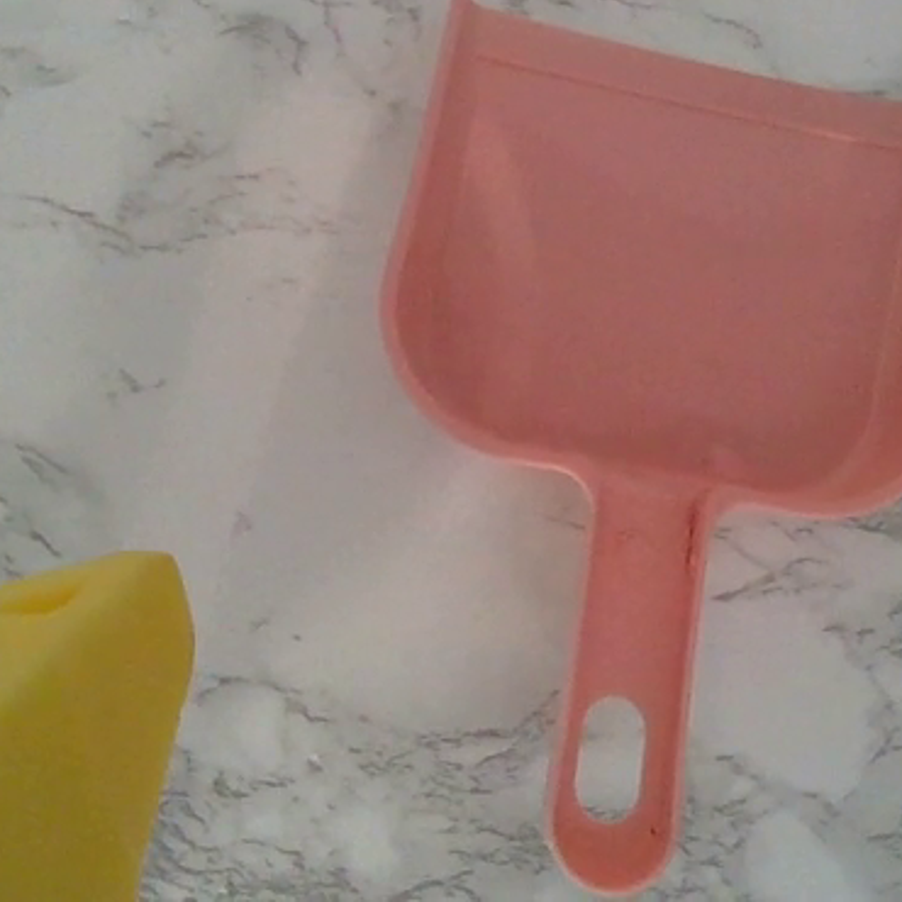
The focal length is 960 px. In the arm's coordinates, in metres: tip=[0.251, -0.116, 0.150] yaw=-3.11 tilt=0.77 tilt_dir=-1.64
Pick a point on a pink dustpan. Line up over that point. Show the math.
Pink dustpan: pixel (683, 281)
Going straight down, the gripper lands at: (498, 580)
Gap right in the image ≈ 0.047 m
Gap up in the image ≈ 0.078 m
Image right, in the arm's axes = (cos(yaw), sin(yaw)) = (cos(-3.11), sin(-3.11)) = (-1.000, -0.032)
Image up, in the arm's axes = (-sin(yaw), cos(yaw)) = (0.032, -1.000)
Move = gap right · image right + gap up · image up = 0.047 · (-1.000, -0.032) + 0.078 · (0.032, -1.000) = (-0.045, -0.080) m
New position = tip + move = (0.251, -0.116) + (-0.045, -0.080) = (0.206, -0.196) m
Length of the move = √((-0.045)² + (-0.080)²) = 0.092 m
Lined up to begin with (within 0.02 m)? 0.092 ≥ 0.02, so no
